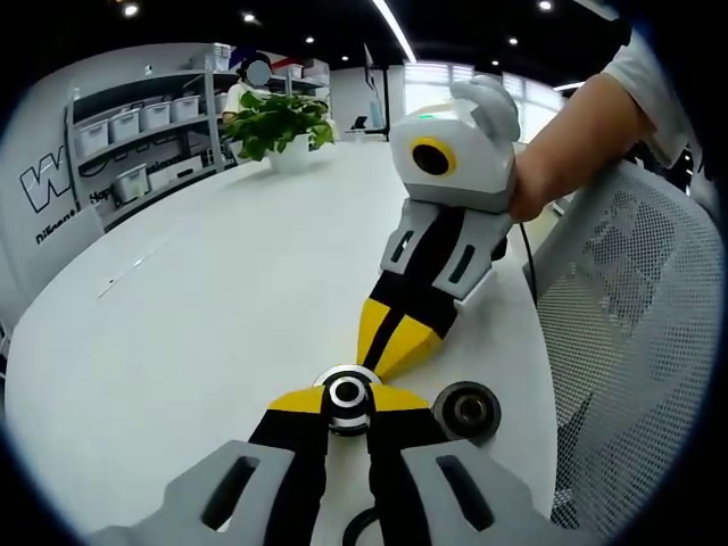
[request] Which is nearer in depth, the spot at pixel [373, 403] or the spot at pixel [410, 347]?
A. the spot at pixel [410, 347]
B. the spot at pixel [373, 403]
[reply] B
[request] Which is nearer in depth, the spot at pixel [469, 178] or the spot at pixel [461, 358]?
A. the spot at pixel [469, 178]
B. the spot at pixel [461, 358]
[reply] A
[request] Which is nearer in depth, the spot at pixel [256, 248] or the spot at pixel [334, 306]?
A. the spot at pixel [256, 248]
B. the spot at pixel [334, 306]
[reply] B
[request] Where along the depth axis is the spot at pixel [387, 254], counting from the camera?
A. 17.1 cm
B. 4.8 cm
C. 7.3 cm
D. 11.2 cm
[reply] A
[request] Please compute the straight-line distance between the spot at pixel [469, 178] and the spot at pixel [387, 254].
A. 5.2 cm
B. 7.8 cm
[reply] B
